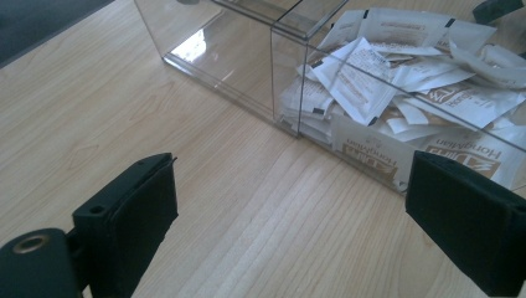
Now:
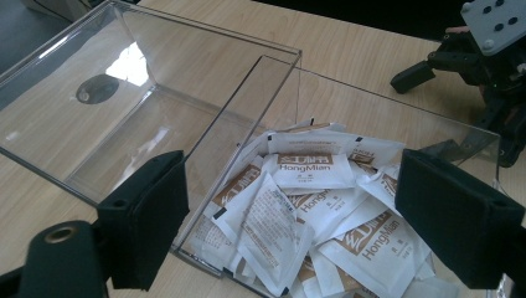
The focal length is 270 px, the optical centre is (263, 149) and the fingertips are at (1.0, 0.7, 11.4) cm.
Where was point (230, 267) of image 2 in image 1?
[321, 106]
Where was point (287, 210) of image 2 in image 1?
[380, 63]
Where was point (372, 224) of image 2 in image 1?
[455, 88]
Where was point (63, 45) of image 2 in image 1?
out of view
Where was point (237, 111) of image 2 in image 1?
out of view
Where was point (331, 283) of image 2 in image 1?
[417, 117]
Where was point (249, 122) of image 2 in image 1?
out of view
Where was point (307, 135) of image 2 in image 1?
[401, 14]
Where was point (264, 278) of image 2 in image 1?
[353, 113]
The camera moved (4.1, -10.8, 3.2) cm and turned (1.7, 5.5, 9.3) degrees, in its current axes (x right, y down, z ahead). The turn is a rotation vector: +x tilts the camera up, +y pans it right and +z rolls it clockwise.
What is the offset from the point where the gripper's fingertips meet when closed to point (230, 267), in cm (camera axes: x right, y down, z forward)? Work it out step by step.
Same point in image 1: (321, 106)
Lens distortion: small
With the camera's turn undone = (321, 106) rotated by (-1.7, -5.5, -9.3) degrees = (287, 108)
Disparity in y = 108 − 267 = -159 px
Pixels from centre = 108 − 149 = -41 px
Depth = (focal length × move down − pixels from centre × move ahead) ÷ disparity = (270 × (-10.8) − (-41) × 3.2) ÷ (-159) = (-2916 − (-131.2)) ÷ (-159) = -2784.8 ÷ (-159) = 17.5 cm
Right of the camera = (x − centre x) × depth ÷ focal length = (230 − 263) × 17.5 ÷ 270 = -2.1 cm
Down from the camera = (y − centre y) × depth ÷ focal length = (267 − 149) × 17.5 ÷ 270 = 7.6 cm
From the fingertips = (right, down, depth) − fingertips = (-2.1, 7.6, 17.5) − (1.0, 0.7, 11.4) = (-3.1, 6.9, 6.1) cm
Is that point where the fingertips would close? no
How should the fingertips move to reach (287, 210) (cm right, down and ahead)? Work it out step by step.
Same point in image 1: (380, 63)
Lens distortion: small
With the camera's turn undone = (380, 63) rotated by (-1.7, -5.5, -9.3) degrees = (336, 59)
Disparity in y = 59 − 210 = -151 px
Pixels from centre = 59 − 149 = -90 px
Depth = (focal length × move down − pixels from centre × move ahead) ÷ disparity = (270 × (-10.8) − (-90) × 3.2) ÷ (-151) = (-2916 − (-288)) ÷ (-151) = -2628 ÷ (-151) = 17.4 cm
Right of the camera = (x − centre x) × depth ÷ focal length = (287 − 263) × 17.4 ÷ 270 = 1.5 cm
Down from the camera = (y − centre y) × depth ÷ focal length = (210 − 149) × 17.4 ÷ 270 = 3.9 cm
From the fingertips = (right, down, depth) − fingertips = (1.5, 3.9, 17.4) − (1.0, 0.7, 11.4) = (0.5, 3.2, 6.0) cm
Is that point where the fingertips would close? no
